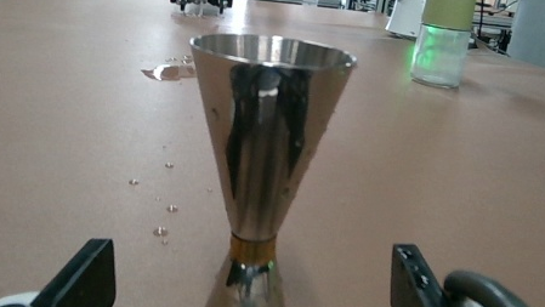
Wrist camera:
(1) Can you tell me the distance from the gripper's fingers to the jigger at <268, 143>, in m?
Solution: 0.06 metres.
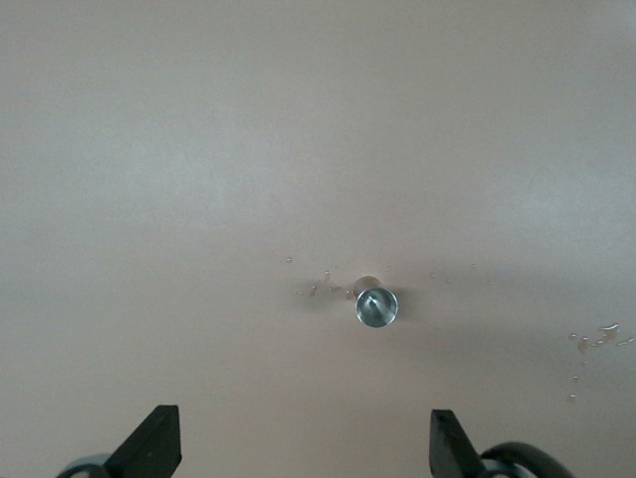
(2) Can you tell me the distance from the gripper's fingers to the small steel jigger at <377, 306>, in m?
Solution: 0.34 metres.
